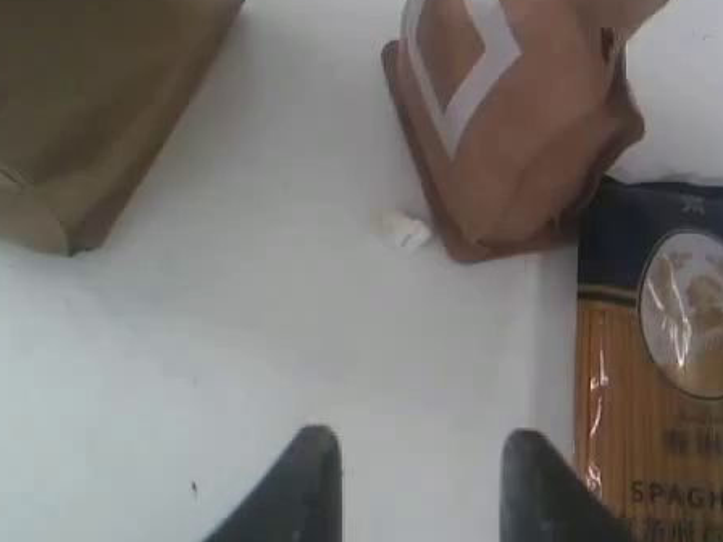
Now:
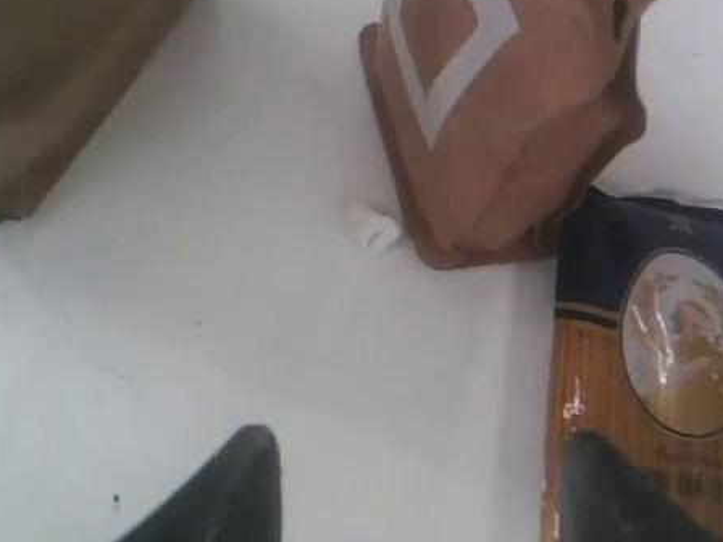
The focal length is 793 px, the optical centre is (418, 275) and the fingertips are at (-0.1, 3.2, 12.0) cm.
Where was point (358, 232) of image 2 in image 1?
[392, 236]
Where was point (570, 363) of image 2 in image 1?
[593, 341]
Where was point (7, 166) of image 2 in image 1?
[79, 206]
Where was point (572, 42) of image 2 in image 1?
[568, 64]
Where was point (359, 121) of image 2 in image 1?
[386, 133]
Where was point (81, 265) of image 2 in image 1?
[148, 285]
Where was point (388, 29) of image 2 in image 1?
[407, 52]
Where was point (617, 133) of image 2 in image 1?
[618, 137]
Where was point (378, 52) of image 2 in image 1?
[400, 70]
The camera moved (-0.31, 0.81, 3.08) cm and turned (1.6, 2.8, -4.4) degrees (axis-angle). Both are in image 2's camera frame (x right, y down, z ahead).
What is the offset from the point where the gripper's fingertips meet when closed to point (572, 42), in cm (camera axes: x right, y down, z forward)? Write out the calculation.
Same point in image 1: (568, 64)
Lens distortion: small
With the camera's turn undone = (568, 64) rotated by (-1.6, -2.8, 4.4) degrees = (542, 100)
Parallax in y = 100 - 42 = 58 px
Pixels from centre = 100 - 275 = -175 px
Depth = (focal length * move down - pixels from centre * move ahead) / parallax = (793 * 0.81 - (-175) * 3.08) / 58 = (642.33 - (-539)) / 58 = 1181.33 / 58 = 20.4 cm
Right of the camera = (x - centre x) * depth / focal length = (572 - 418) * 20.4 / 793 = 4.0 cm
Down from the camera = (y - centre y) * depth / focal length = (42 - 275) * 20.4 / 793 = -6.0 cm
From the fingertips = (right, down, depth) - fingertips = (4.0, -6.0, 20.4) - (-0.1, 3.2, 12.0) = (4.1, -9.2, 8.4) cm
Is that point where the fingertips would close? no
